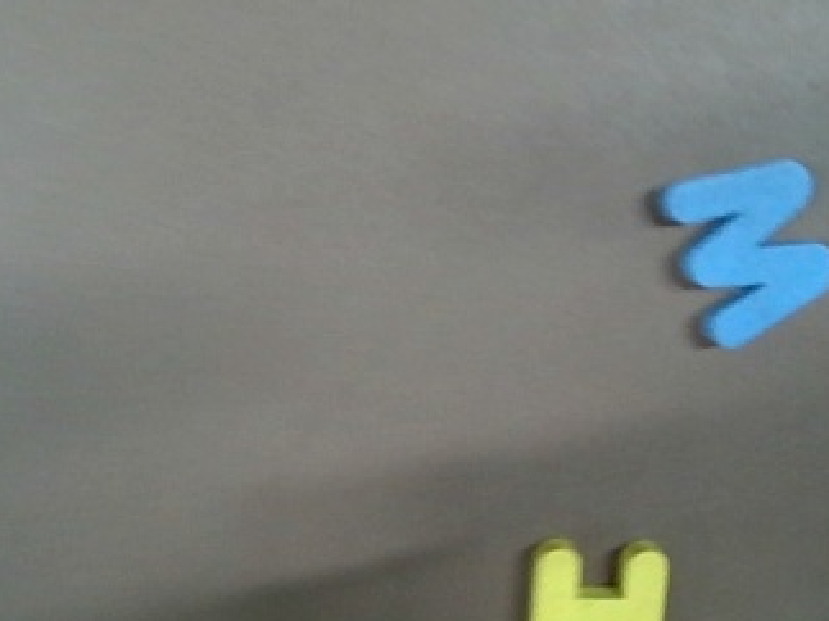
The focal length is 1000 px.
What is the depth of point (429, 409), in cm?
22.2
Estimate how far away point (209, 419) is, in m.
0.22
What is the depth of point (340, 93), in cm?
21.0
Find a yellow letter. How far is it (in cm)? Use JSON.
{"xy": [622, 614], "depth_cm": 22.5}
